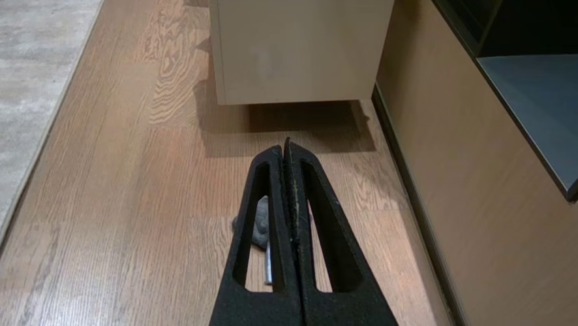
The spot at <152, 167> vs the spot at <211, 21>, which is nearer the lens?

The spot at <211, 21>

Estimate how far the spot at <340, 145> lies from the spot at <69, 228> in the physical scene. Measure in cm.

69.7 centimeters

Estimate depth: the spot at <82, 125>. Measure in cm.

111.5 centimeters

